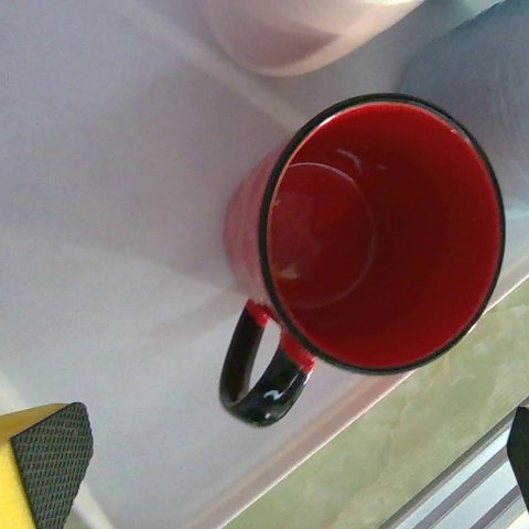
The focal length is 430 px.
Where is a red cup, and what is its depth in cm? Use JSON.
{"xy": [366, 228], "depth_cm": 21.7}
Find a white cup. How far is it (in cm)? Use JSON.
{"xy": [273, 38], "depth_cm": 14.6}
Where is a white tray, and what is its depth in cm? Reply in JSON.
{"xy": [101, 131], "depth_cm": 18.5}
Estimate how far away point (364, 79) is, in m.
0.22
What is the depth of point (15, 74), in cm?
17.4
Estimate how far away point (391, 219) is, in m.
0.20
